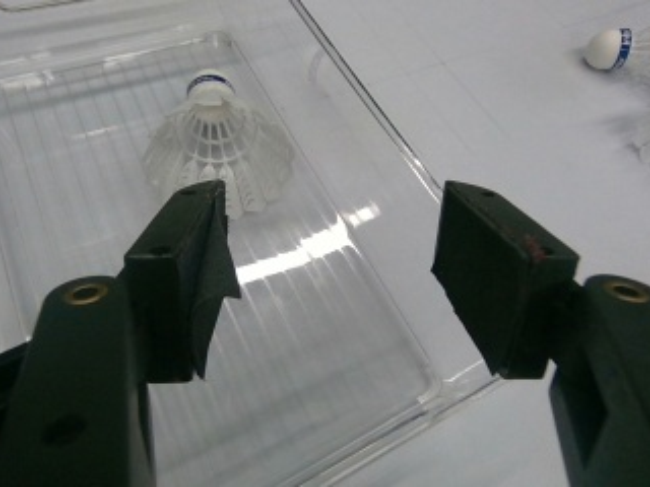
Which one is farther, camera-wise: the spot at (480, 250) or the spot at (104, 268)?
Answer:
The spot at (104, 268).
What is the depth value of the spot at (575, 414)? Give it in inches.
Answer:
2.8 inches.
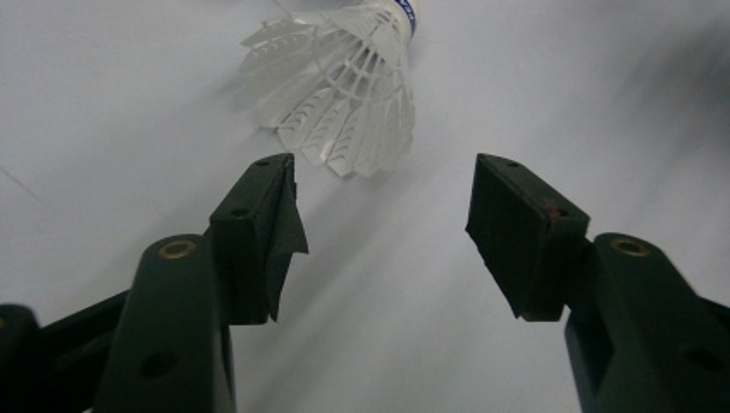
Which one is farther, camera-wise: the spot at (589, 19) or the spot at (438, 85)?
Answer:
The spot at (589, 19).
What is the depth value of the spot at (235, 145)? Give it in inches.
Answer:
5.8 inches.
